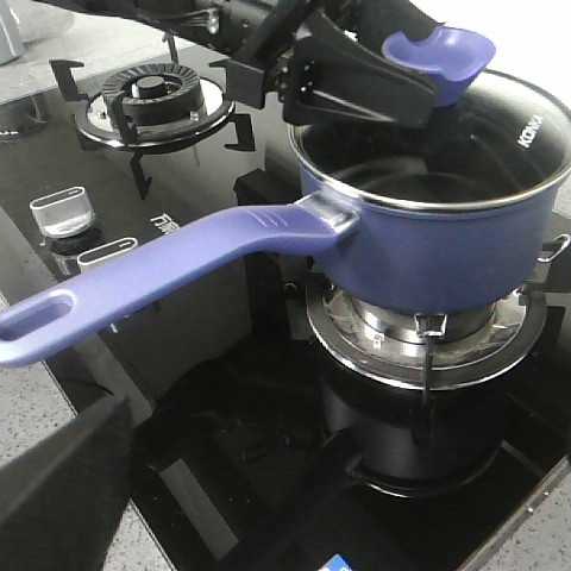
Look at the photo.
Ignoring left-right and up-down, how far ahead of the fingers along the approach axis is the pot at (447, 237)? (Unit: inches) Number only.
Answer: 7
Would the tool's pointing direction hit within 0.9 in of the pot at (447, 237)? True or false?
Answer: false
